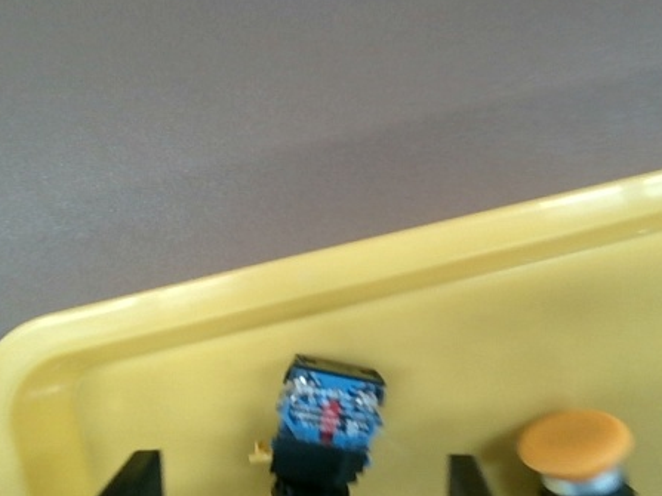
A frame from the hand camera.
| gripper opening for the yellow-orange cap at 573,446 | 4.0 centimeters |
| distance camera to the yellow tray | 22.8 centimeters |
